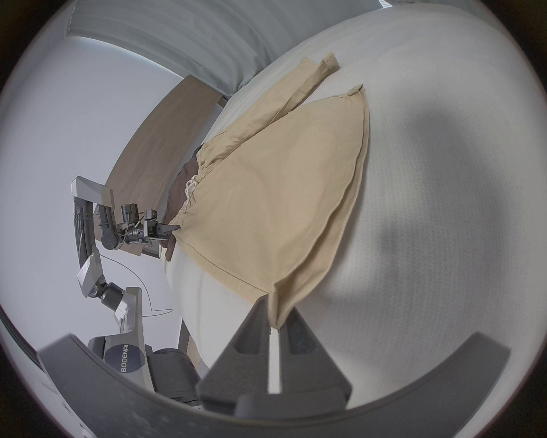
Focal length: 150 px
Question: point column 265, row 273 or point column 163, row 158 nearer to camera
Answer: Point column 265, row 273.

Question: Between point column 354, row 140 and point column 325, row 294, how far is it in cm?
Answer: Around 12.1 centimeters.

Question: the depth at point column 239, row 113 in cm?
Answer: Around 49.9 centimeters.

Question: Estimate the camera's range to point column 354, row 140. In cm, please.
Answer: Around 10.3 centimeters.

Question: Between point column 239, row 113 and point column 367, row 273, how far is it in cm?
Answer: Around 64.5 centimeters.

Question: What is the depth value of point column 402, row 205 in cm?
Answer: Around 7.3 centimeters.

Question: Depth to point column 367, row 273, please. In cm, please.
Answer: Around 7.7 centimeters.

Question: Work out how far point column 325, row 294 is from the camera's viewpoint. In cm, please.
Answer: Around 9.0 centimeters.

